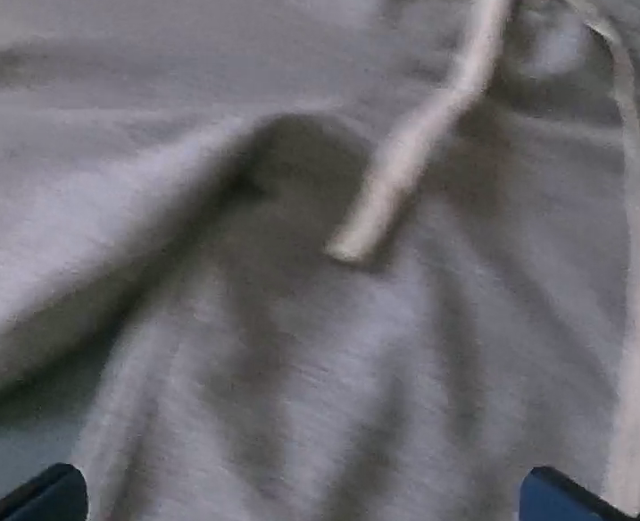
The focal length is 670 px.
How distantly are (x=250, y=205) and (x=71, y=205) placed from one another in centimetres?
6.4

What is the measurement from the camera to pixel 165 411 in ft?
0.639

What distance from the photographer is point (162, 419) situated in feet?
0.635

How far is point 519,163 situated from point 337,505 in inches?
6.76

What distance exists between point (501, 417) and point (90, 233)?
0.495ft

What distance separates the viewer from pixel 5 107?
0.853 ft

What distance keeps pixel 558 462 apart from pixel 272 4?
0.254 meters

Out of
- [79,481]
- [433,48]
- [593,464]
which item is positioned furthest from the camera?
[433,48]

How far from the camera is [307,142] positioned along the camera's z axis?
25.0 centimetres

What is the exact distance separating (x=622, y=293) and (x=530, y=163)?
0.234ft

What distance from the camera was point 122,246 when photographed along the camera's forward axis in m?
0.210

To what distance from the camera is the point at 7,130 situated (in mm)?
252

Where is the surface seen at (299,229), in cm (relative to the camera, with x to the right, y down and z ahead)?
(-0.7, -1.1, 23.9)

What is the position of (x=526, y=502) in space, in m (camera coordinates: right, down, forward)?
(0.043, 0.050, 0.128)

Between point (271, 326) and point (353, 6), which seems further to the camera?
point (353, 6)

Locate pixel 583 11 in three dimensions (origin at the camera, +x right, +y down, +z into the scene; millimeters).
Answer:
(155, -150, 355)

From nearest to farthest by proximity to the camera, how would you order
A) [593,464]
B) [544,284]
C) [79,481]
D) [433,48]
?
1. [79,481]
2. [593,464]
3. [544,284]
4. [433,48]

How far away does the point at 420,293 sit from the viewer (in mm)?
233

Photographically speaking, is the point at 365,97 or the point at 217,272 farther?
the point at 365,97

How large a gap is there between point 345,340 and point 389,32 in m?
0.178

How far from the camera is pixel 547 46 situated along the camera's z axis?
0.337m

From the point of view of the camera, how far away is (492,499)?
198 mm

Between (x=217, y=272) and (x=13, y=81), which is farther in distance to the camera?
(x=13, y=81)
